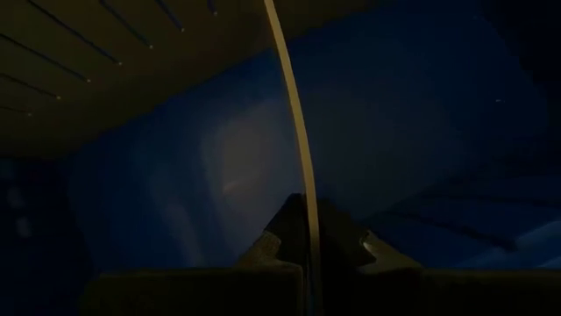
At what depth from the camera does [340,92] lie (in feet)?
0.749

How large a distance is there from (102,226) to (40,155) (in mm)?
68

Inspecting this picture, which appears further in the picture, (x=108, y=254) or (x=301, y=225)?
(x=108, y=254)

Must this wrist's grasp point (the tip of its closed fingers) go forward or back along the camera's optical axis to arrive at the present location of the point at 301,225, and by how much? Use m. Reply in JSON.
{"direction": "back", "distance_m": 0.030}

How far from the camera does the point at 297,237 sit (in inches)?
2.82

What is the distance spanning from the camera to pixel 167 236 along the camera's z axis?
0.699 ft

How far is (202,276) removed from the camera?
0.116 feet

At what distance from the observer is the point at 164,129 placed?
8.71 inches

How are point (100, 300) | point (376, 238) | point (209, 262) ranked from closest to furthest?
point (100, 300), point (376, 238), point (209, 262)

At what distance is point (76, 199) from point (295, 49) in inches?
8.26

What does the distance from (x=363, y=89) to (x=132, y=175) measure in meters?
0.194

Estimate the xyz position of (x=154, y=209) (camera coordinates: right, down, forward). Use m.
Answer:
(-0.097, 0.038, 0.216)

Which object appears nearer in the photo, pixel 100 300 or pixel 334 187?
pixel 100 300

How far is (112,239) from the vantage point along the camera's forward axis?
8.42 inches

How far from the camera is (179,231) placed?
0.213 m

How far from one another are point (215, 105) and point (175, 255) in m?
0.117

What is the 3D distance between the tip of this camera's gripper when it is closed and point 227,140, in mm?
127

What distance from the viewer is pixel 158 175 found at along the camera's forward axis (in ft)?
0.716

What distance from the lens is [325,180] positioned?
8.65 inches

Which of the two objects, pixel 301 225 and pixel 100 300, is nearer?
pixel 100 300

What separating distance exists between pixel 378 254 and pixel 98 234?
0.224 m

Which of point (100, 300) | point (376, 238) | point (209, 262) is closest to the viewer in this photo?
point (100, 300)

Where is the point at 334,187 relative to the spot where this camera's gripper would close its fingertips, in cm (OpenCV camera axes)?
(2.9, 0.3, 11.0)

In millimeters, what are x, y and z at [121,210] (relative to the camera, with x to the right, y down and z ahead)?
(-123, 39, 216)

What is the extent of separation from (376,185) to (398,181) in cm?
1.7

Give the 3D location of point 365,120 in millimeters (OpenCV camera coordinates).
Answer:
(65, -30, 225)

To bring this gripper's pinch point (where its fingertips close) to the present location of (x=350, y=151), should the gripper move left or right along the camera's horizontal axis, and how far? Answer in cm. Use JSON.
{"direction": "right", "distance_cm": 4.2}
